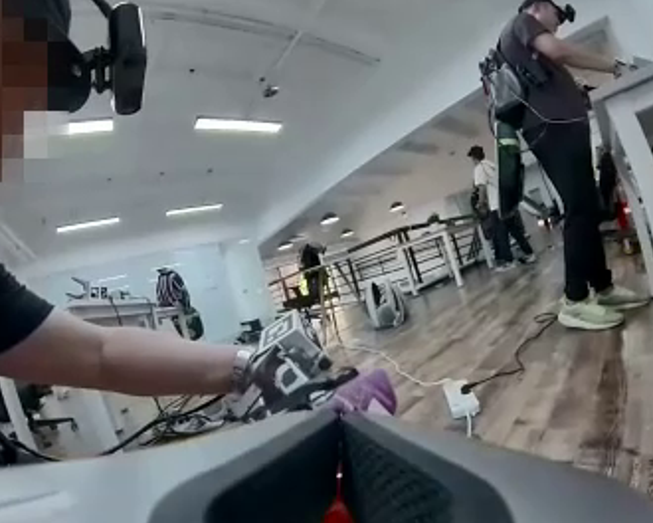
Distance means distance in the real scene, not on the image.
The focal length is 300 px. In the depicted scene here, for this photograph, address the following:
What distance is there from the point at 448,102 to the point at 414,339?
2924 millimetres

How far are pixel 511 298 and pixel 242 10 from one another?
3621 mm

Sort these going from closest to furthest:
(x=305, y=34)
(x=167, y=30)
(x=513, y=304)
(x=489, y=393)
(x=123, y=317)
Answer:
(x=489, y=393), (x=123, y=317), (x=513, y=304), (x=167, y=30), (x=305, y=34)

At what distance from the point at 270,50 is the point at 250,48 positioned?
26.0 centimetres

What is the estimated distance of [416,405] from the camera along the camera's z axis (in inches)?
39.14

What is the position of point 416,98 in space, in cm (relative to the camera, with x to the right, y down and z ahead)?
(114.7, -213.0, 350.9)

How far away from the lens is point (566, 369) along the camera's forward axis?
0.793m

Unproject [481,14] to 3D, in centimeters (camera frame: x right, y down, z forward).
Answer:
(171.4, -281.5, 257.4)

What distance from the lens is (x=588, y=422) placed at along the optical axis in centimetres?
51.6

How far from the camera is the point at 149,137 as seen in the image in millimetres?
4142

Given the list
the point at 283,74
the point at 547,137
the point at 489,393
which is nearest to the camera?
the point at 489,393

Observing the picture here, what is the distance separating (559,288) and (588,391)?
4.714 feet

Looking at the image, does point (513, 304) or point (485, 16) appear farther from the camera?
point (485, 16)

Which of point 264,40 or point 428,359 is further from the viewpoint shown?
point 264,40

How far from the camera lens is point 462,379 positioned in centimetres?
106.5

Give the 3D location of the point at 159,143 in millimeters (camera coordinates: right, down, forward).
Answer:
(-2713, -1902, 4358)

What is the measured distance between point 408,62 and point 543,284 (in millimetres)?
3202

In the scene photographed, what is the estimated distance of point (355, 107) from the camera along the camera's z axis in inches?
168.08

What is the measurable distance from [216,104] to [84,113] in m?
1.817

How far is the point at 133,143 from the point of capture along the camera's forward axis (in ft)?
13.460

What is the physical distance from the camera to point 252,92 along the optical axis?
3954mm

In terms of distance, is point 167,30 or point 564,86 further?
point 167,30

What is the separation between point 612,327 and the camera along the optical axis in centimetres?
89.3
